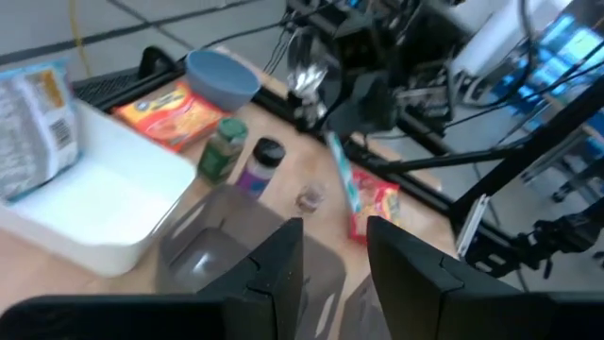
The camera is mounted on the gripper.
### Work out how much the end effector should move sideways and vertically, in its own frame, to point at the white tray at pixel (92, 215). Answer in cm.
Left 25.7 cm; down 11.1 cm

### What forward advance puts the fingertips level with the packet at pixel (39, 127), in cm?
20.4 cm

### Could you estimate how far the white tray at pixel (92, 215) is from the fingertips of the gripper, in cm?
35.4 cm

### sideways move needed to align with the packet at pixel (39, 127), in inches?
Left 10.9 in

